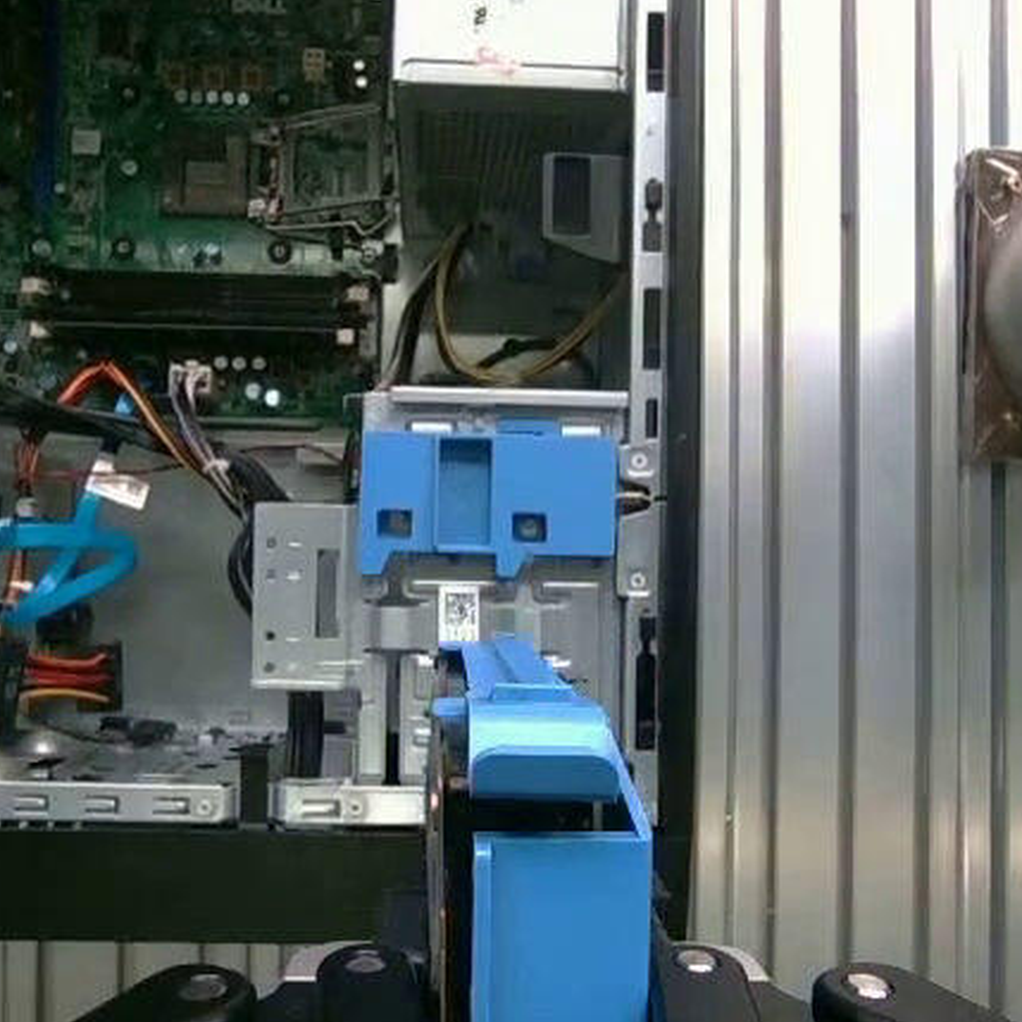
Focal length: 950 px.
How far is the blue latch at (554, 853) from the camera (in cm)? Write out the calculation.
Actual span ≈ 2.1 cm
Edges: (475, 862), (652, 842)
Apparent span = √((652 − 475)² + (862 − 842)²) = 178 px
Depth = focal length × actual span / apparent span = 950 × 2.1 / 178 = 11.2 cm
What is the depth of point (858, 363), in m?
0.483
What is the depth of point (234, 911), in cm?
29.2
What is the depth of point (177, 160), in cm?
45.2
